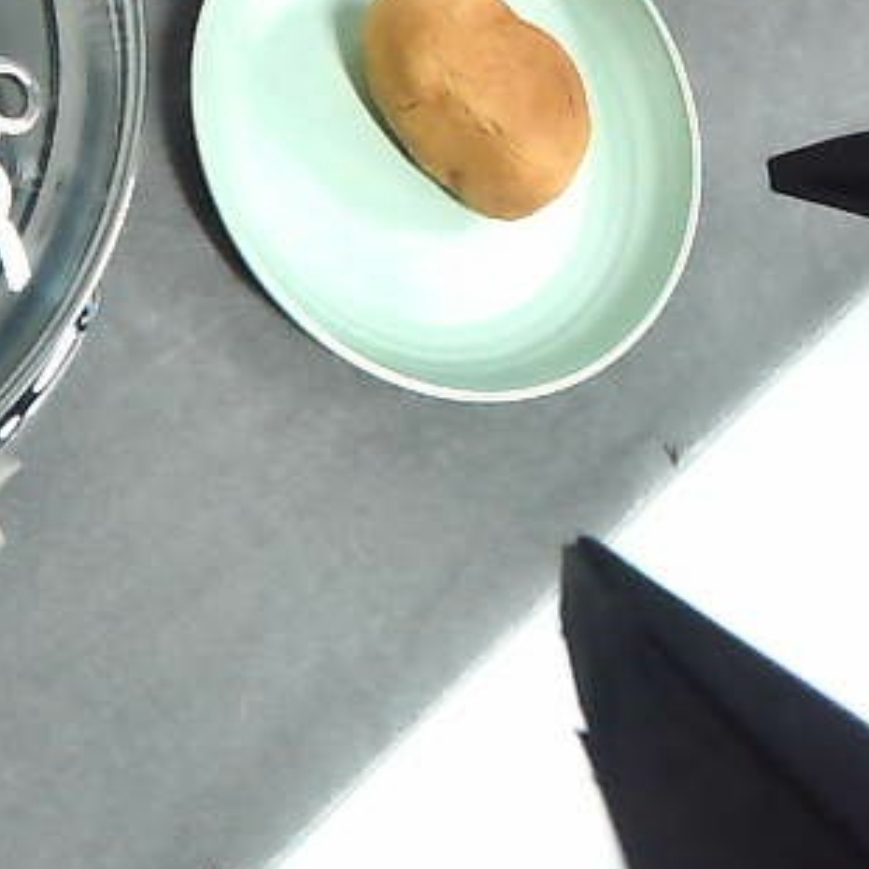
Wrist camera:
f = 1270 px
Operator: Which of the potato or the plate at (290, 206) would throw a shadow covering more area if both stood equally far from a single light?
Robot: The plate
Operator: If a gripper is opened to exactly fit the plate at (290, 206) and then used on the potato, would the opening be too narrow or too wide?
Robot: Too wide
